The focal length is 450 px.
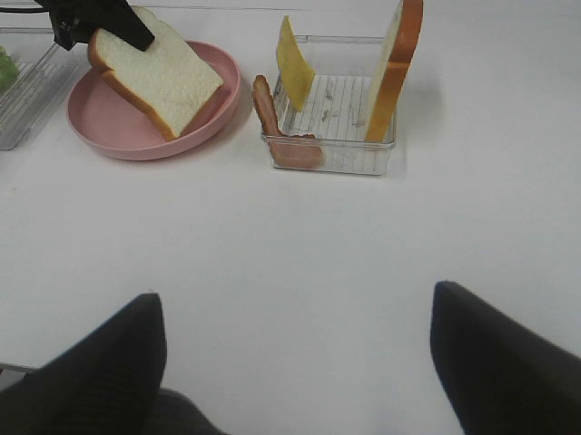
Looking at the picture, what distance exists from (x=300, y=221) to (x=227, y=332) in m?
0.12

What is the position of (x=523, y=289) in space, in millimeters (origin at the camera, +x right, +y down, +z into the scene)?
(190, 73, 375)

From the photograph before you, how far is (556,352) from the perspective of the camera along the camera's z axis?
83 mm

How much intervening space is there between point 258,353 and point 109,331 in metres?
0.28

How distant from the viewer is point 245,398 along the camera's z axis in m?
0.34

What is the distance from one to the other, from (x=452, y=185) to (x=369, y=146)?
9.5 centimetres

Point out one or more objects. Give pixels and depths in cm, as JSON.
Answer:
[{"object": "slice", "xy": [159, 76], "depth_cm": 50.4}]

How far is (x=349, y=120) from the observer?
1.730ft

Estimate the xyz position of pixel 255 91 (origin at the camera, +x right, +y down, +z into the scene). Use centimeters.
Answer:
(-3.4, -10.6, 43.7)

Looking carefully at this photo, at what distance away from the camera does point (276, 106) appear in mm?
507

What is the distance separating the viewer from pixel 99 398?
83 mm

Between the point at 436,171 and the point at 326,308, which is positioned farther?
the point at 436,171

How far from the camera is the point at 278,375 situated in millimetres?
344

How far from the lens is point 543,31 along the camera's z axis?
616 millimetres

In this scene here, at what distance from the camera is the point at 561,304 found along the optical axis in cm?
36.5

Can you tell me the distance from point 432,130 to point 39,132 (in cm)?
45.9

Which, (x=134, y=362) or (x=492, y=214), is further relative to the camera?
(x=492, y=214)

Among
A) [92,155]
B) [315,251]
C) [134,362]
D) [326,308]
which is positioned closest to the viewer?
[134,362]
